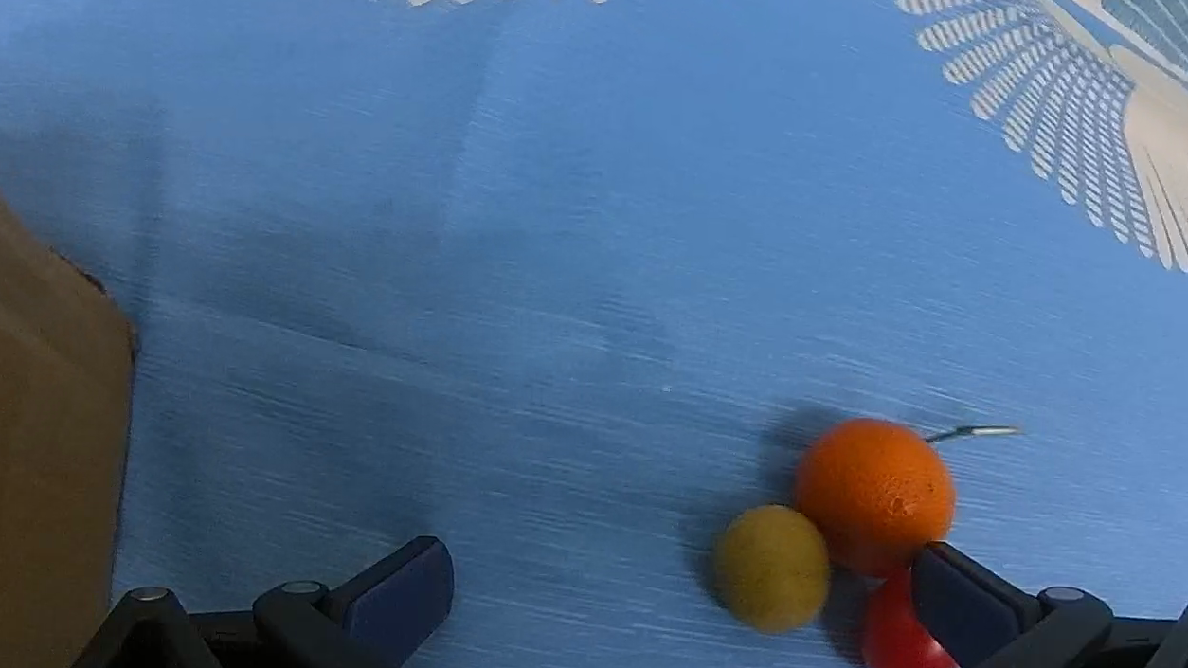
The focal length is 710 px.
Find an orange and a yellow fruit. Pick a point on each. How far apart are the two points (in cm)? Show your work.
Orange: pixel (876, 490), depth ≈ 15.1 cm
Yellow fruit: pixel (771, 554), depth ≈ 14.9 cm
Offset in the image plane ≈ 2.7 cm
Depth offset = 15.1 - 14.9 = 0.2 cm
Total distance = √(offset in the image plane² + depth offset²) = √(2.7² + 0.2²) = 2.7 cm
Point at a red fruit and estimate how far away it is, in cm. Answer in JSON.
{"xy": [903, 657], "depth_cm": 14.6}
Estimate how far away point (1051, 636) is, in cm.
8.0
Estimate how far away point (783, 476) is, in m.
0.171
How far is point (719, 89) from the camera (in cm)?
19.9
